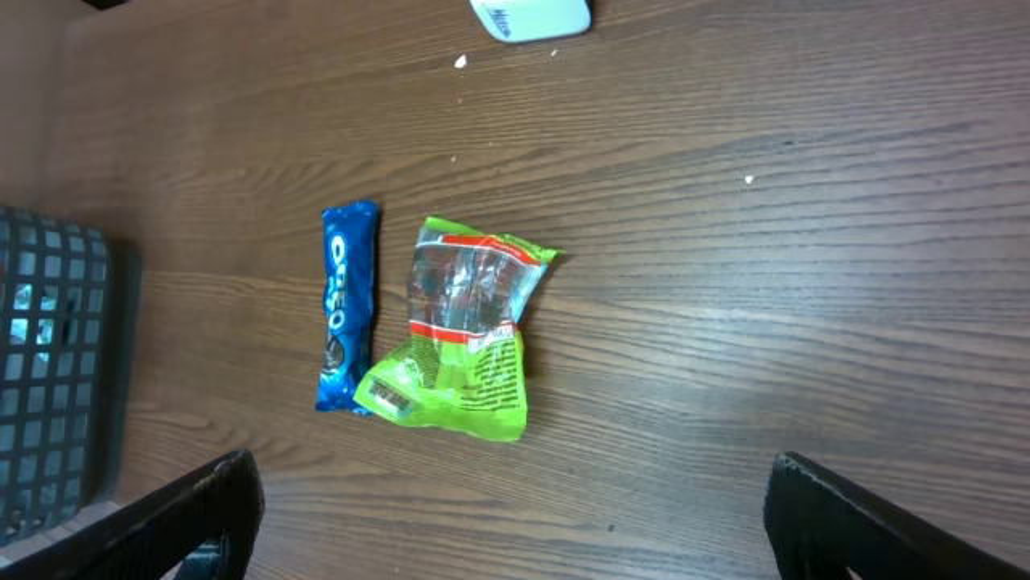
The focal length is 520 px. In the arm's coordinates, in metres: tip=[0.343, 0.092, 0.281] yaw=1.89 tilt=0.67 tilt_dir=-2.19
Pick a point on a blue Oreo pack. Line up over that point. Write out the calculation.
Blue Oreo pack: at (348, 223)
Where the gripper would land: (690, 376)
Offset right in the image ≈ -0.292 m
Offset up in the image ≈ 0.128 m
Image right, in the arm's axes = (cos(yaw), sin(yaw)) = (cos(1.89), sin(1.89)) = (-0.314, 0.949)
Image up, in the arm's axes = (-sin(yaw), cos(yaw)) = (-0.949, -0.314)
Move = offset right · image right + offset up · image up = -0.292 · (-0.314, 0.949) + 0.128 · (-0.949, -0.314) = (-0.030, -0.317) m
Target = tip + move = (0.343, 0.092) + (-0.030, -0.317) = (0.313, -0.225) m
Distance to move = √((-0.030)² + (-0.317)²) = 0.318 m
Already lined up (within 0.02 m)? 0.318 ≥ 0.02, so no
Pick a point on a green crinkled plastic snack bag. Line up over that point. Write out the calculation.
Green crinkled plastic snack bag: at (444, 384)
Where the gripper would land: (690, 376)
Offset right in the image ≈ -0.172 m
Offset up in the image ≈ -0.010 m
Image right, in the arm's axes = (cos(yaw), sin(yaw)) = (cos(1.89), sin(1.89)) = (-0.314, 0.949)
Image up, in the arm's axes = (-sin(yaw), cos(yaw)) = (-0.949, -0.314)
Move = offset right · image right + offset up · image up = -0.172 · (-0.314, 0.949) + (-0.010) · (-0.949, -0.314) = (0.063, -0.160) m
Target = tip + move = (0.343, 0.092) + (0.063, -0.160) = (0.406, -0.068) m
Distance to move = √(0.063² + (-0.160)²) = 0.172 m
Already lined up (within 0.02 m)? 0.172 ≥ 0.02, so no
